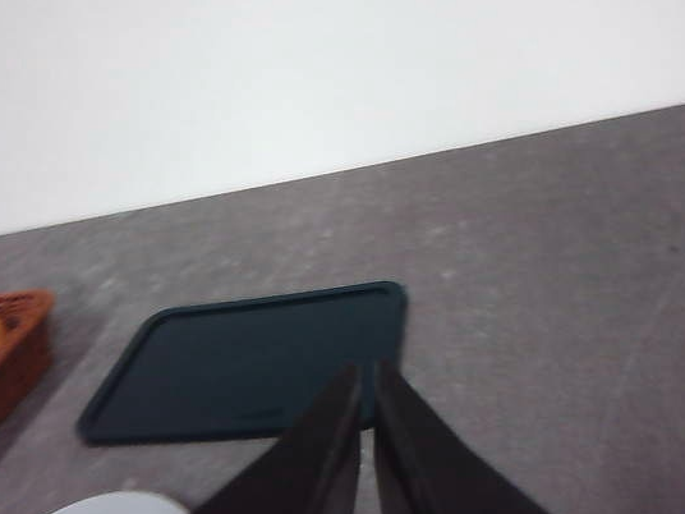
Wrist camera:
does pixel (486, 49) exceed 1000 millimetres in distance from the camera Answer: Nope.
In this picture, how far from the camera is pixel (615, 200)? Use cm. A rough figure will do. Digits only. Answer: 55
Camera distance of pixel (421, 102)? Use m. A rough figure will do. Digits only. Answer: 0.73
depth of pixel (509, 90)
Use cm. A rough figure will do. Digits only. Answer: 70
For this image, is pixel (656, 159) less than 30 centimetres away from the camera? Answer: Nope.
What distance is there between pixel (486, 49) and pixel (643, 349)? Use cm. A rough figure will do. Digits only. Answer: 43
